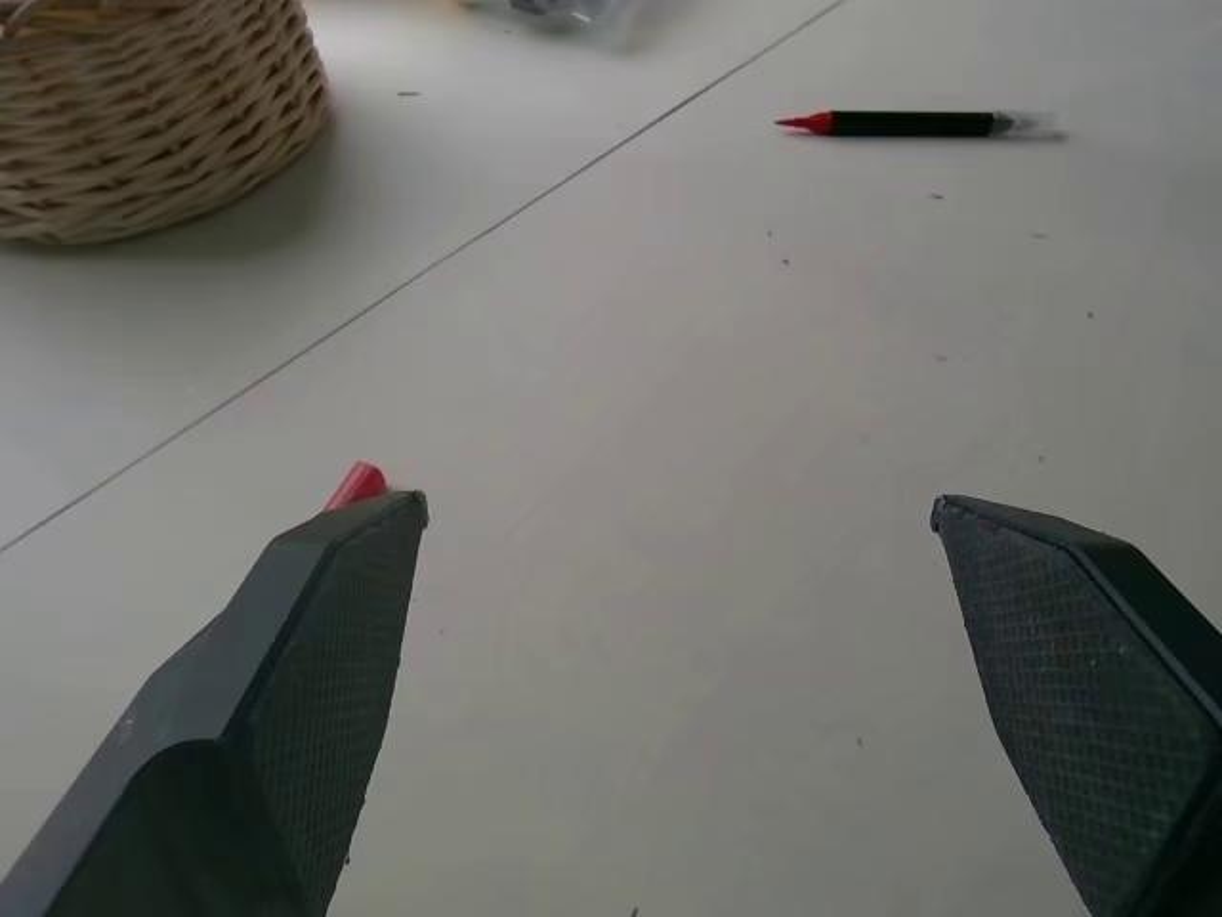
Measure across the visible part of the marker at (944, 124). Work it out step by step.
Real size ≈ 13.4 cm
Endpoints: (778, 124), (1045, 124)
Size in pixels = 1045 − 778 = 267 px
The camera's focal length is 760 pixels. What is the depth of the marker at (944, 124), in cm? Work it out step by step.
Depth = focal length × real size / size in pixels = 760 × 13.4 / 267 = 38.1 cm
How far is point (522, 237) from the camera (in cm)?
34.1
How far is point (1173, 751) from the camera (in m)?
0.06
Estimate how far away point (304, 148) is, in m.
0.38
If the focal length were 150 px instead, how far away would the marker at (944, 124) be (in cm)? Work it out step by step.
Depth = focal length × real size / size in pixels = 150 × 13.4 / 267 = 7.5 cm
